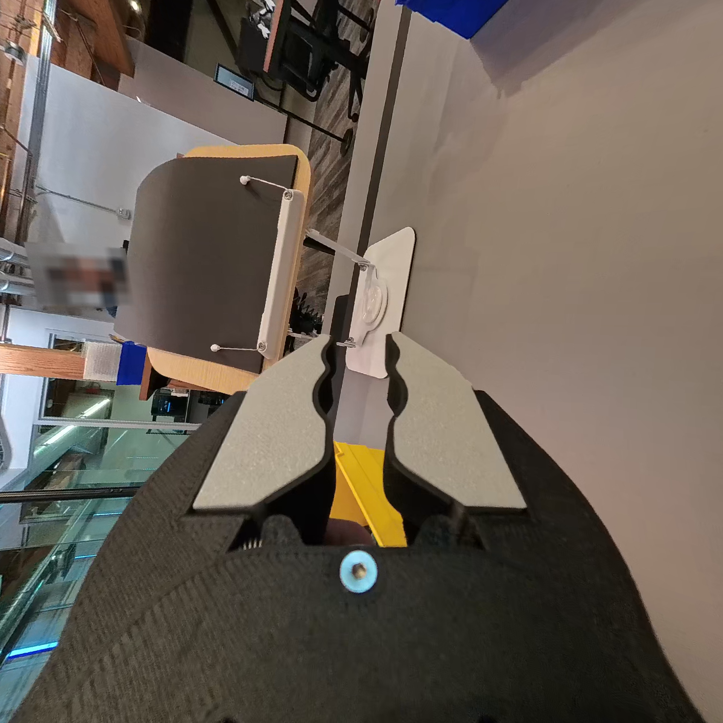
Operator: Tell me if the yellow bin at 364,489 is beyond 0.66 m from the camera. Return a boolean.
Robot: False
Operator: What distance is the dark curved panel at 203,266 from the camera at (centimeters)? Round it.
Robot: About 44 cm.
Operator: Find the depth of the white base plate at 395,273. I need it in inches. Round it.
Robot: About 18 in.
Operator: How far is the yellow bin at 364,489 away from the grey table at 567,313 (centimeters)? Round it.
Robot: About 23 cm.
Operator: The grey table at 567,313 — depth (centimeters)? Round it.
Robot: About 23 cm.
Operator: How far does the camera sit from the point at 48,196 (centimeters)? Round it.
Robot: About 343 cm.
